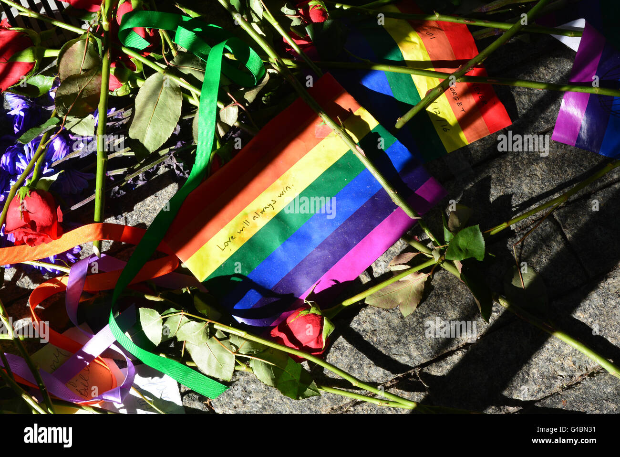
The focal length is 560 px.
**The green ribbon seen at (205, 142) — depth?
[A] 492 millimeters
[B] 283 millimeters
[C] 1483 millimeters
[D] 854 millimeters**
[A]

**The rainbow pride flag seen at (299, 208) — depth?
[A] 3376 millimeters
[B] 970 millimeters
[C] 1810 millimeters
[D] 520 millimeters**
[D]

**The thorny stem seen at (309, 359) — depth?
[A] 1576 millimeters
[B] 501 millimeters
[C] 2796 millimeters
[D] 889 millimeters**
[B]

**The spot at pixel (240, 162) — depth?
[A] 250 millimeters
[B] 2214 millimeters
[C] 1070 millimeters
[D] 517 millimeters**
[D]

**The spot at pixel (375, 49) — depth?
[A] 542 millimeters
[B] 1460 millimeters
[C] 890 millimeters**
[A]

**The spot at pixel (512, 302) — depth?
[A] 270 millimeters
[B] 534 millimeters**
[B]

